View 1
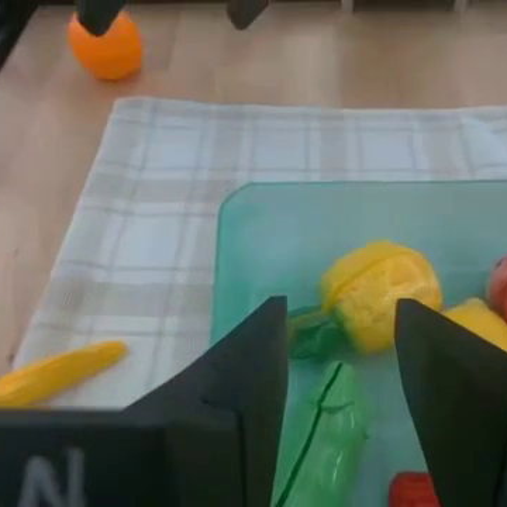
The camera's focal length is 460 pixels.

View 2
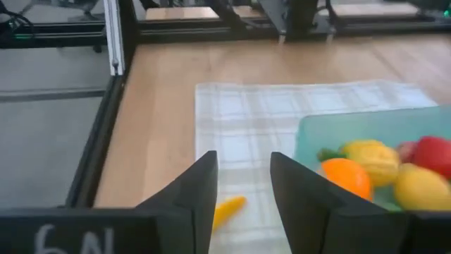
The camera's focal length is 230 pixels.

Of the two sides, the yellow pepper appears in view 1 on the right.
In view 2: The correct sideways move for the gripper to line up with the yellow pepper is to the right.
